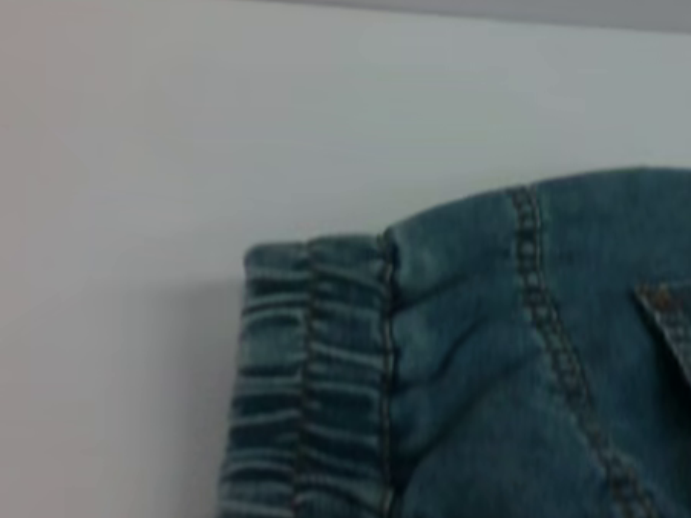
- Can you tell how far the spot at (195,163) is from the camera? Answer in a sentence.
- The spot at (195,163) sits 12.5 inches from the camera.
- Does the spot at (664,120) appear closer to the camera than the spot at (101,439) in this picture?
- Nope
- How far away from the viewer does the spot at (501,458) sit? Answer in a sentence.
- The scene depth at the spot at (501,458) is 9.8 inches.
- What distance separates the spot at (161,72) from the camera? Answer in a sentence.
- Measured from the camera, the spot at (161,72) is 13.6 inches away.
- What's the camera's distance to the spot at (114,51)? Answer in a sentence.
- Along the camera's viewing axis, the spot at (114,51) is 13.8 inches out.
- the depth at the spot at (343,81)? Answer in a sentence.
- The camera is separated from the spot at (343,81) by 14.1 inches.
- How far is it from the spot at (101,439) over to the spot at (161,72)? Answer in a sentence.
- The direct distance between the spot at (101,439) and the spot at (161,72) works out to 6.0 inches.
